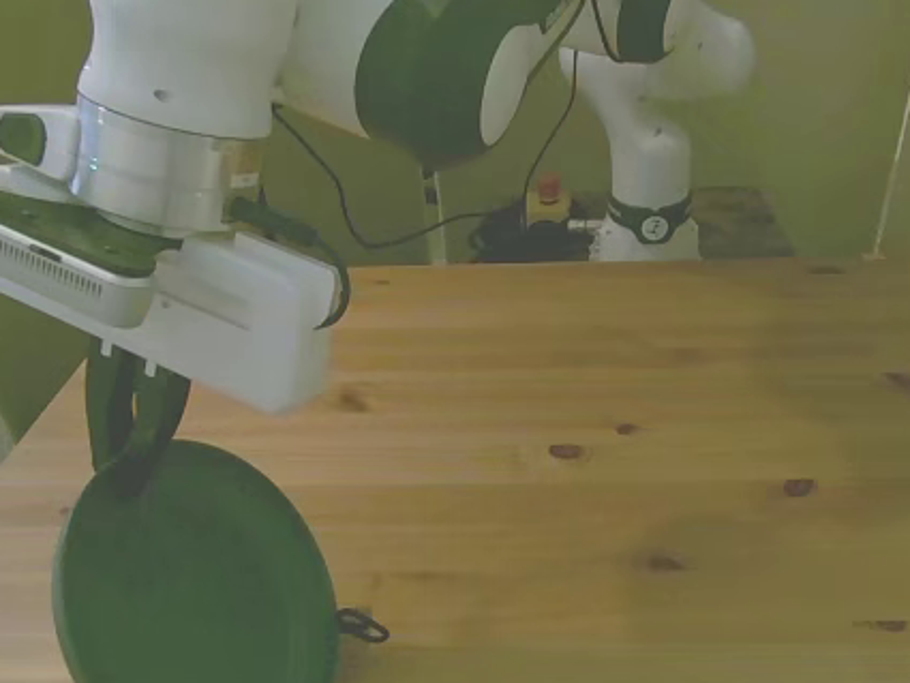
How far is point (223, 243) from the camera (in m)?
0.393
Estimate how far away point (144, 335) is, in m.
0.418
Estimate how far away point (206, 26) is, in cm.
35.2
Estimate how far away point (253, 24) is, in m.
0.363
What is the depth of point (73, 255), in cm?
42.0
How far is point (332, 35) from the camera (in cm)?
40.6
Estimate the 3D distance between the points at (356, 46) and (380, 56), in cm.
1.5
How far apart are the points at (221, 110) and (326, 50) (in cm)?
6.6
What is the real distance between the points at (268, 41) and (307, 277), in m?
0.108
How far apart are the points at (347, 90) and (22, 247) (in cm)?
18.8
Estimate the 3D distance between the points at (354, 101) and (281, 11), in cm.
5.7
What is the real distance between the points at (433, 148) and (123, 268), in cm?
16.5
